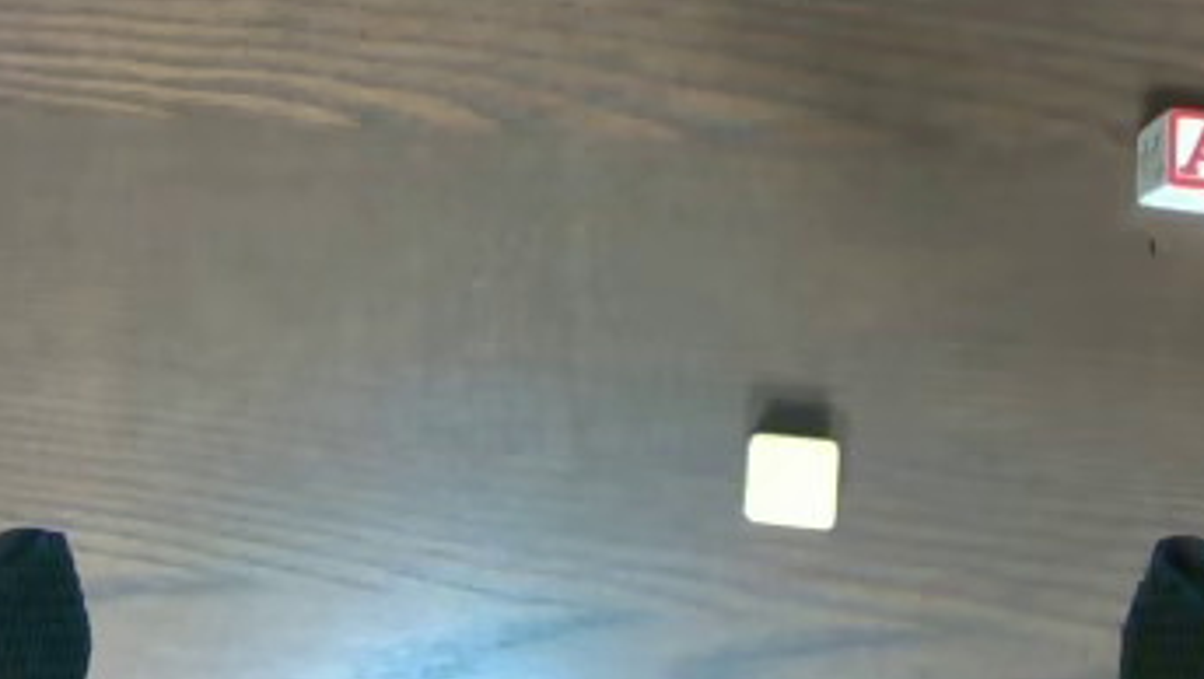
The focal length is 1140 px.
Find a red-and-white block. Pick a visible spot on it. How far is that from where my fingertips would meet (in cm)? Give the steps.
Where the fingertips would meet: pixel (581, 593), depth ≈ 9.5 cm
Red-and-white block: pixel (1195, 141), depth ≈ 40.7 cm
Forward = object depth − fingertip depth = 40.7 − 9.5 = 31.2 cm
Right of the fingertips ≈ 21.7 cm
Down from the fingertips ≈ -5.1 cm
Total distance = √(forward² + right² + down²) = √(31.2² + 21.7² + (-5.1)²) = 38.3 cm
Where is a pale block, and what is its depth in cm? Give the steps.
Position in the image: (789, 463)
Edge pixels: (748, 478), (839, 485)
Size in the image = √((839 − 748)² + (485 − 478)²) = 91 px
Real size ≈ 3.1 cm
Depth = focal length × real size / size in the image = 1140 × 3.1 / 91 = 38.8 cm
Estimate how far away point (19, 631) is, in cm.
8.7
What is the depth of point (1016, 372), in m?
0.42
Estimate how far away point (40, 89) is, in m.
0.48
